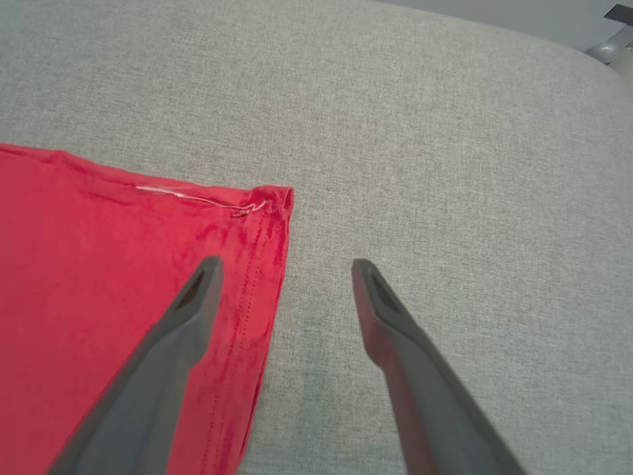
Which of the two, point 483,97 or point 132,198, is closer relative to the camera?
point 132,198

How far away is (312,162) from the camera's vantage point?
20.2cm

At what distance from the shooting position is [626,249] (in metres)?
0.24

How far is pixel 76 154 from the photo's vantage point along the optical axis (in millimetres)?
172

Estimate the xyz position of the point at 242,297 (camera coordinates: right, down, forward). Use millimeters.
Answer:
(-39, 32, 168)

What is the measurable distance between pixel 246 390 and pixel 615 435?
0.698ft

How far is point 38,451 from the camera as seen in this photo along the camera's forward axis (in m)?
0.13

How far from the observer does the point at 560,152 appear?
251 mm

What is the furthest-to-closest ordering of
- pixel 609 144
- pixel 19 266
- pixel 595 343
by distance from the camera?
pixel 609 144 > pixel 595 343 > pixel 19 266

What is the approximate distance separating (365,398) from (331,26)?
0.26 m

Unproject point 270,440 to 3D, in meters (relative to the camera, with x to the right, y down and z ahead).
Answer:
(-0.023, 0.101, 0.157)

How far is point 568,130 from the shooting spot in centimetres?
26.2

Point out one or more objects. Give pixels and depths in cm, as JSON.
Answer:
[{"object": "garment", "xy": [18, 251], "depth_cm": 15.0}]

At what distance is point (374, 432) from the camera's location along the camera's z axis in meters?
0.17

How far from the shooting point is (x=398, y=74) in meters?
0.24

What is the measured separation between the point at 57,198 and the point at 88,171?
23 millimetres

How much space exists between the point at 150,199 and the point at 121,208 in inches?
0.65

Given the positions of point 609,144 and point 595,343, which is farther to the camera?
point 609,144
